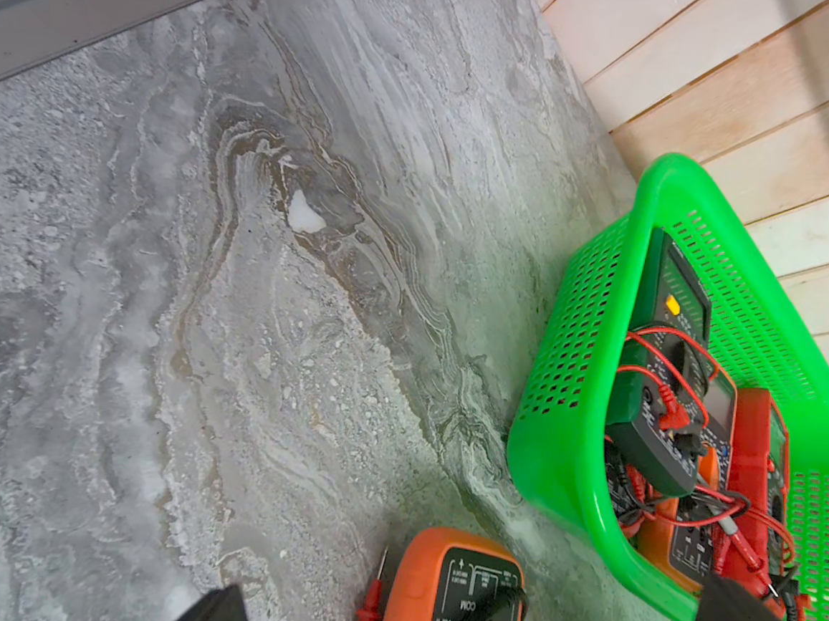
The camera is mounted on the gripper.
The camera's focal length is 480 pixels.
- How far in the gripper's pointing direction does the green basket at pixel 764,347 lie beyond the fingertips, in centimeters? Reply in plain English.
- The forward offset of the green basket at pixel 764,347 from the gripper's fingertips along the approach axis is 30.9 cm.
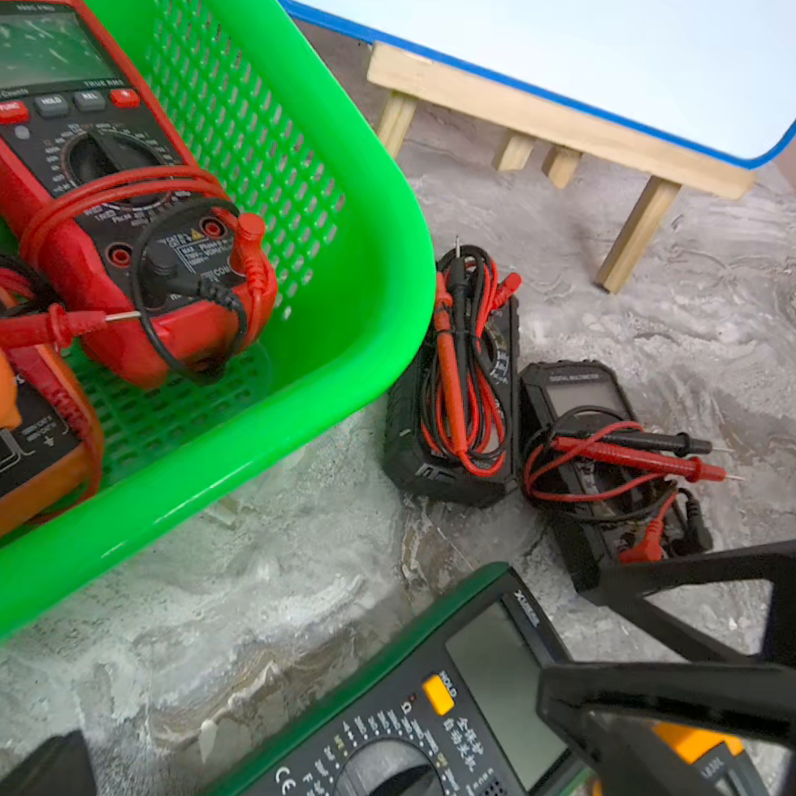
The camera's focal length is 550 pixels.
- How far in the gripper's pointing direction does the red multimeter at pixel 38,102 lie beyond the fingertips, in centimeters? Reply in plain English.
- The forward offset of the red multimeter at pixel 38,102 from the gripper's fingertips along the approach axis is 17.8 cm.
